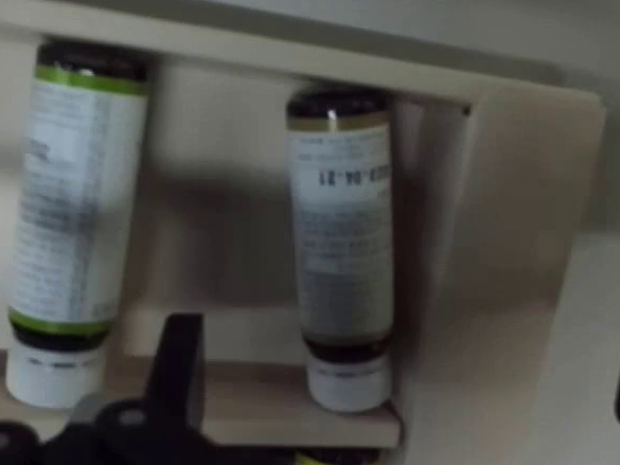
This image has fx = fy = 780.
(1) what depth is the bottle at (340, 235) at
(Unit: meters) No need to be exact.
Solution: About 0.18 m.
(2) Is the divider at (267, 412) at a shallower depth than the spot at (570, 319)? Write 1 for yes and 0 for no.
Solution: 1
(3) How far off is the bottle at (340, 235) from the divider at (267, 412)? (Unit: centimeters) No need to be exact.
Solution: They're about 5 cm apart.
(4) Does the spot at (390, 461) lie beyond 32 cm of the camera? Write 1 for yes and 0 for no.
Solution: 0
